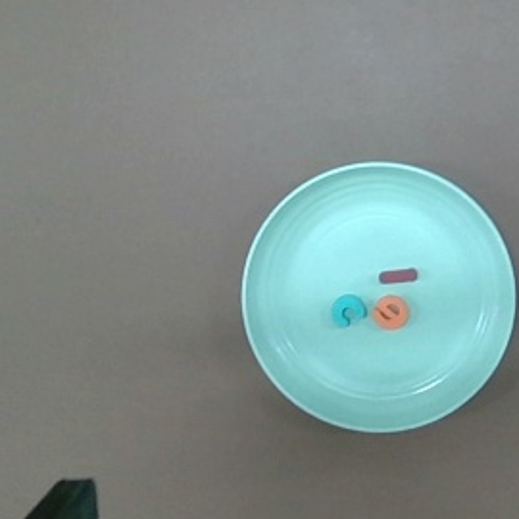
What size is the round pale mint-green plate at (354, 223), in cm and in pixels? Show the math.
Physical span ≈ 19.7 cm
Edge pixels: (243, 297), (516, 297)
Span in the image = 516 - 243 = 273 px
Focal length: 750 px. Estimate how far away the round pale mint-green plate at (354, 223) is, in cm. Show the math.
Distance = focal length × physical span / span in the image = 750 × 19.7 / 273 = 54.1 cm
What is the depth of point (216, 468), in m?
0.578
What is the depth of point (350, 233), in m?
0.552
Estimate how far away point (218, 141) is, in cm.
55.6
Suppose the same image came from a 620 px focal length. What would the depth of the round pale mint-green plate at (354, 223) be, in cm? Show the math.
Distance = focal length × physical span / span in the image = 620 × 19.7 / 273 = 44.7 cm
